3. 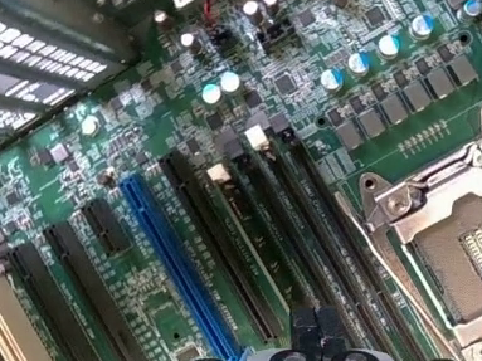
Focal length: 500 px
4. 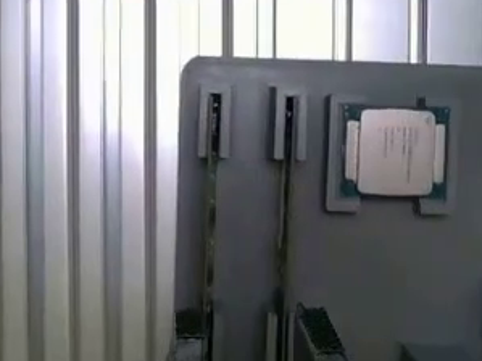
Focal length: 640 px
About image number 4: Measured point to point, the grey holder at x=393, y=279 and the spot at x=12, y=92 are 219 millimetres apart.
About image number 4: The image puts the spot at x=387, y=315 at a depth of 337 millimetres.
